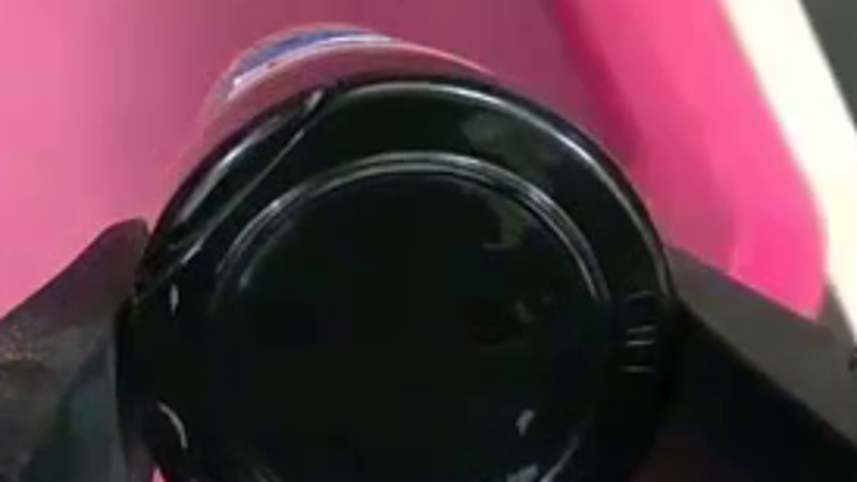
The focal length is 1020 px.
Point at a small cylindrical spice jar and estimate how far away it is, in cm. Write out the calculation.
Location: (392, 333)
Endpoints: (161, 222), (639, 456)
Apparent size = √((639 - 161)² + (456 - 222)²) = 532 px
Actual size ≈ 4.5 cm
Depth = focal length × actual size / apparent size = 1020 × 4.5 / 532 = 8.6 cm
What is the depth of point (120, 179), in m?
0.213
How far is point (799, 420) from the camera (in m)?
0.066
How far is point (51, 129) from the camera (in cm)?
21.1
